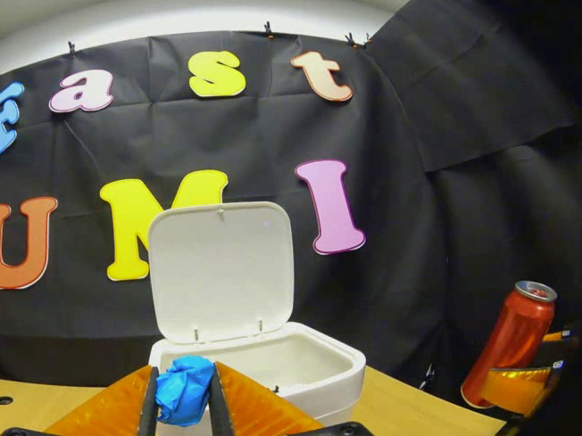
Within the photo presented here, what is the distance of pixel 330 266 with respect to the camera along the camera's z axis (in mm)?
772

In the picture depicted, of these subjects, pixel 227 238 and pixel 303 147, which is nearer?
pixel 227 238

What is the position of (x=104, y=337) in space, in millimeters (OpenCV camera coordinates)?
(-421, 326, 511)

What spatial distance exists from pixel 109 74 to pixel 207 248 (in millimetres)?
846

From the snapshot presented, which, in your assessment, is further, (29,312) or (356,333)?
(356,333)

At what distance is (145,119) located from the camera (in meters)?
0.72

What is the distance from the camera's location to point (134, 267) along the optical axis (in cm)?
59.4

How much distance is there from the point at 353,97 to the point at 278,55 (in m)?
0.33

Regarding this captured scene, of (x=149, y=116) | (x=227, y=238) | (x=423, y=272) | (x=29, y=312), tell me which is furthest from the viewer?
(x=423, y=272)

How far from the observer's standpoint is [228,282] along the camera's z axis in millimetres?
337

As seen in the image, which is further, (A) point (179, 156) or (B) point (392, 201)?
(B) point (392, 201)

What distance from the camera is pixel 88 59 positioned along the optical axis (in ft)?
2.27

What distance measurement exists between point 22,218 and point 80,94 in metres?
0.49

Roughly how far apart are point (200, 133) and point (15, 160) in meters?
0.56

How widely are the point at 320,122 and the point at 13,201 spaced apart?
957 mm

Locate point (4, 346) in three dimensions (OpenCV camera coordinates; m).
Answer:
(-0.694, 0.375, 0.373)

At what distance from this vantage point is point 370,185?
0.88 meters

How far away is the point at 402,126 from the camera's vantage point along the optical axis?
0.99 metres

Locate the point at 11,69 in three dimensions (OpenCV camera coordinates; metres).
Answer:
(-0.932, -0.721, 0.541)

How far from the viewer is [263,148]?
80.6cm

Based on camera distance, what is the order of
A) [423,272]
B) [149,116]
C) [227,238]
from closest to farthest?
[227,238]
[149,116]
[423,272]

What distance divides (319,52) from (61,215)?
1159mm

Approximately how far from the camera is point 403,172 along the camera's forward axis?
92.6 centimetres
